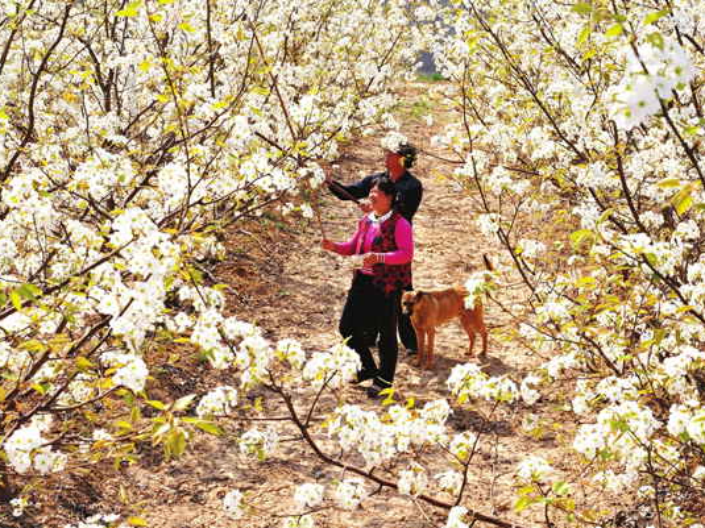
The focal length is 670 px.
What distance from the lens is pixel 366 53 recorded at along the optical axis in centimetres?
1245

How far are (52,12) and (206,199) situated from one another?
14.6 ft

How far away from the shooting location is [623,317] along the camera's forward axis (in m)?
4.27

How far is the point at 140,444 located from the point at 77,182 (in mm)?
2588

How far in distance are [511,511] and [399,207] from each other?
2934 mm

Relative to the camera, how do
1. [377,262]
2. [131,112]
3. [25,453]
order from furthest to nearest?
1. [131,112]
2. [377,262]
3. [25,453]

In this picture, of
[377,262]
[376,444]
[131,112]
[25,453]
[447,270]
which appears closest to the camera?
[25,453]

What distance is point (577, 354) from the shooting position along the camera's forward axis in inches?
164

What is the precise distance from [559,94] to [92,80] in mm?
4005

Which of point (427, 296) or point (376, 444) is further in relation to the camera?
point (427, 296)

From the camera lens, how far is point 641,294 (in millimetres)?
4066

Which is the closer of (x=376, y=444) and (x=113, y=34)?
(x=376, y=444)

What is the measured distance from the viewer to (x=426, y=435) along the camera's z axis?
341 centimetres

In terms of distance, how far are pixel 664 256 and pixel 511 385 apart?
0.99 m

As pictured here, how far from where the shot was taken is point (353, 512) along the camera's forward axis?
484 centimetres

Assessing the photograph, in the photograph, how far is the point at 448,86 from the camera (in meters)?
16.9

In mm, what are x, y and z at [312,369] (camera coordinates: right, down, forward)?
(-209, 557, 3520)

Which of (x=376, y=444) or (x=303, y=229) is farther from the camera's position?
(x=303, y=229)

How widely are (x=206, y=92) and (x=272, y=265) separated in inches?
208

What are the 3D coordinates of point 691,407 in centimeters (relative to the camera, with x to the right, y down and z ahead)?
(178, 75, 348)

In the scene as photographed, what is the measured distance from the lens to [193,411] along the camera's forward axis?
19.5 feet

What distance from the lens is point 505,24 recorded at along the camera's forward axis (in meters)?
8.48

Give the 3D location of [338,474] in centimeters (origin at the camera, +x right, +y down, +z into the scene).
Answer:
(-11, 167, 526)
